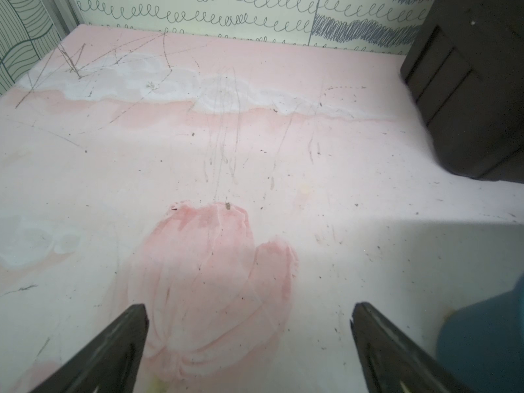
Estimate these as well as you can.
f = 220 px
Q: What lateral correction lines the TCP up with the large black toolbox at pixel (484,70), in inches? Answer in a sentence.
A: The sideways correction needed to align the end effector with the large black toolbox at pixel (484,70) is 7.5 inches to the right.
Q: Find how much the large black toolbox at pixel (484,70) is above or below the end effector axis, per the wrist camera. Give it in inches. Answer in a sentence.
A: In the gripper frame, the vertical correction needed to align with the large black toolbox at pixel (484,70) is 3.5 inches up.
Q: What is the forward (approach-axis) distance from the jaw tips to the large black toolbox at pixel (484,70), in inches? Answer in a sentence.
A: The gripper's remaining advance to be level with the large black toolbox at pixel (484,70) is 5.4 inches.
